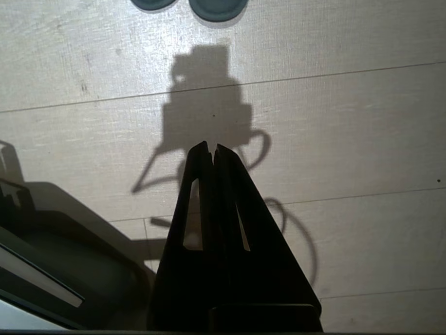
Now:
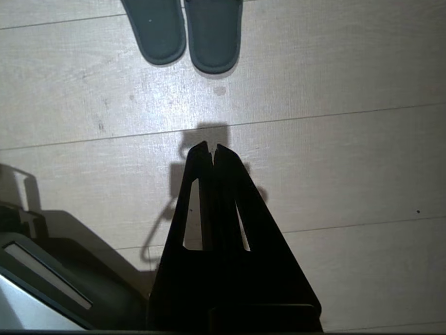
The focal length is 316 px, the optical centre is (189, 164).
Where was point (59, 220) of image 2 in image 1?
[45, 192]
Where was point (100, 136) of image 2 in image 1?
[84, 99]
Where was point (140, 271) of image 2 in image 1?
[136, 241]
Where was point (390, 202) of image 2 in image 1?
[409, 171]
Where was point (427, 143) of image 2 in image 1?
out of view
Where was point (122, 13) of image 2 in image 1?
out of view
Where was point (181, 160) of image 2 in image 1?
[179, 125]
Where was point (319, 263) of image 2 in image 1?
[325, 233]
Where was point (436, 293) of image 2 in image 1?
[444, 262]
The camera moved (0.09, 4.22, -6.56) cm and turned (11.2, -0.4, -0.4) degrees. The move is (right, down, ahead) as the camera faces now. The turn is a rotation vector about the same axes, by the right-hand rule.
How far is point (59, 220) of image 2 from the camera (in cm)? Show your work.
Match in image 1: (45, 192)
Lens distortion: small
Corrected for the turn = (45, 192) rotated by (-11.2, 0.4, 0.4) degrees = (42, 255)
Parallax in y = 255 - 220 = 35 px
Pixels from centre = 255 - 164 = 91 px
Depth = (focal length * move down - pixels from centre * move ahead) / parallax = (316 * 4.22 - 91 * (-6.56)) / 35 = (1333.52 - (-596.96)) / 35 = 1930.48 / 35 = 55.2 cm
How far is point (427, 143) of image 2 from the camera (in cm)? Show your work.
Match in image 1: out of view, so can't triangulate
Estimated depth: about 53.6 cm
